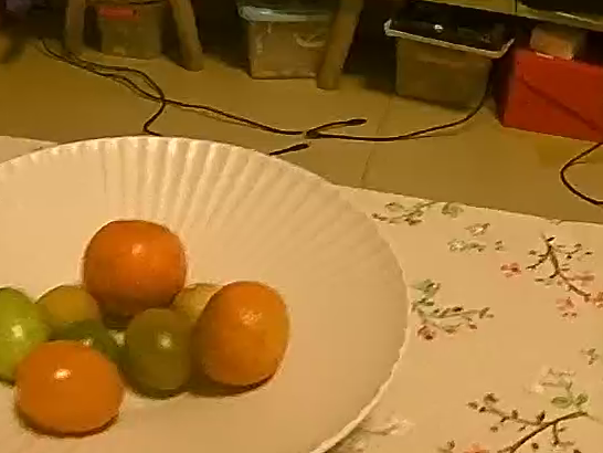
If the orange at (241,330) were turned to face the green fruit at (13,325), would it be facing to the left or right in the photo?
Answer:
left
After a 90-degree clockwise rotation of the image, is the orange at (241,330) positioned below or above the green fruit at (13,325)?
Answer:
below
